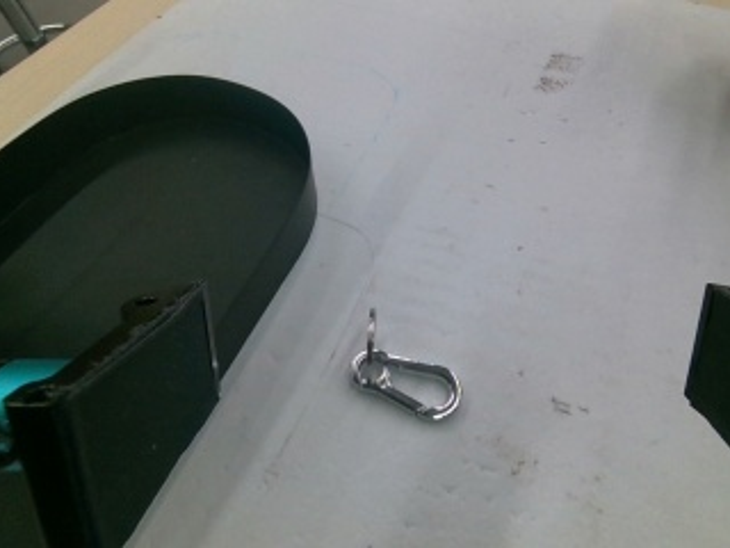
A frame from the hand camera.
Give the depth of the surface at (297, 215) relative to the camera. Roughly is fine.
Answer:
24 cm.
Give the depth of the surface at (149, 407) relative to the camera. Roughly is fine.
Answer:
7 cm.
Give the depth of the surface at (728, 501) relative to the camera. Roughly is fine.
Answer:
18 cm.
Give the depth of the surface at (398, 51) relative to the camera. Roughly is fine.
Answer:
35 cm.
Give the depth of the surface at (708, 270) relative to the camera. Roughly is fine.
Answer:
24 cm.
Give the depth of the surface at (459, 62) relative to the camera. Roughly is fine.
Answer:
34 cm.
